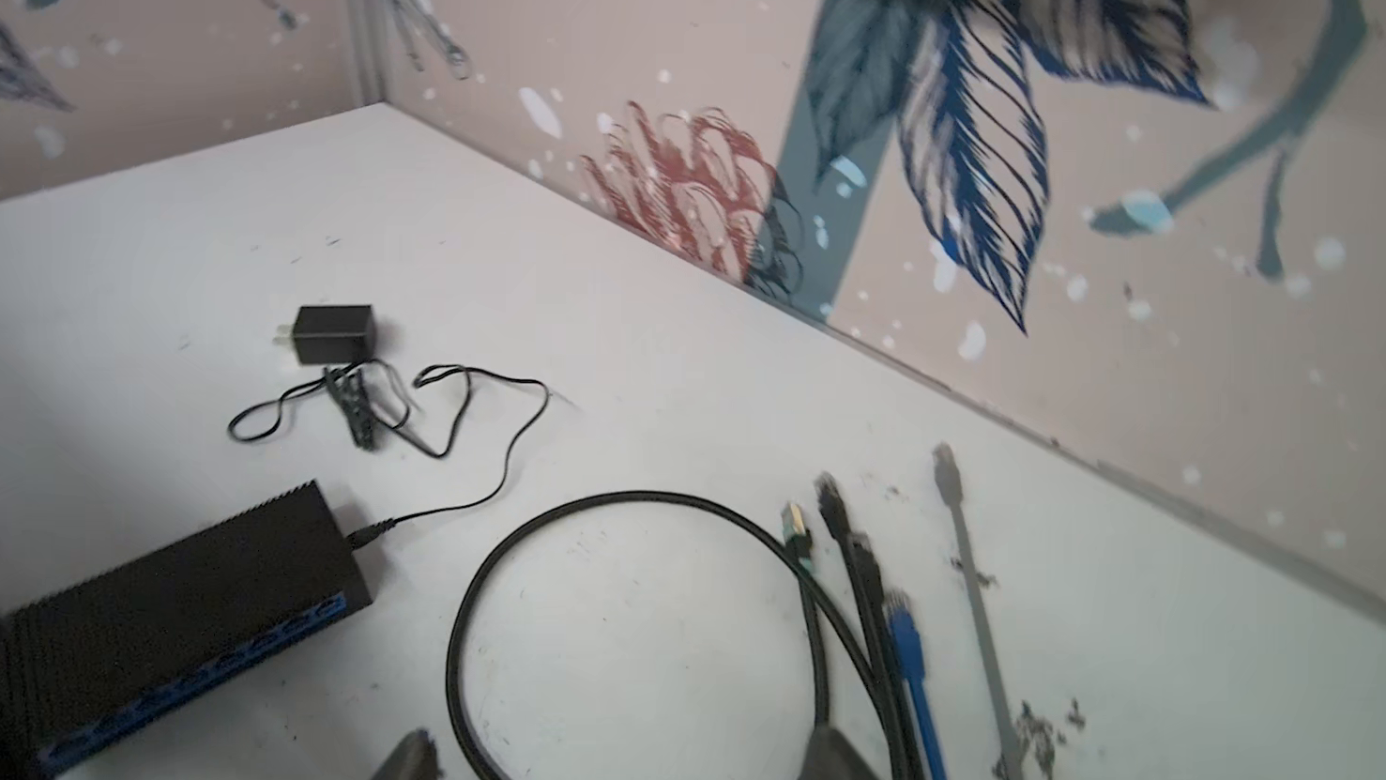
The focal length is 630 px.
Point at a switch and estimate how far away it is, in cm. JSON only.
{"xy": [192, 604], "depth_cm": 28.6}
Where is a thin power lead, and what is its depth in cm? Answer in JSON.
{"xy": [507, 467], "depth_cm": 38.8}
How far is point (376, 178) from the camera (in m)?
0.642
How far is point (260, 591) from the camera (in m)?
0.293
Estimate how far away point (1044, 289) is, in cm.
45.8
